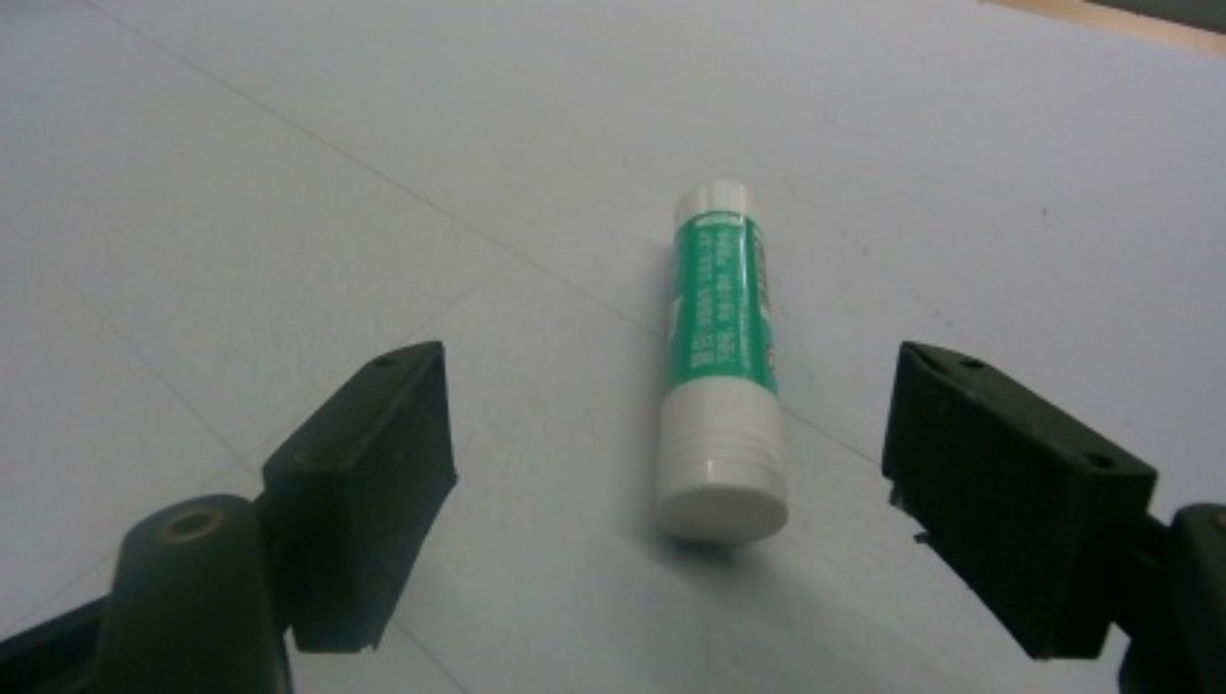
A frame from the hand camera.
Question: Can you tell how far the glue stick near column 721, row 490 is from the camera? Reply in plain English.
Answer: The glue stick near column 721, row 490 has a depth from the camera of 12 cm.

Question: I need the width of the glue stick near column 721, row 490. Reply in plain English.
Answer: The breadth of the glue stick near column 721, row 490 is about 2 cm.

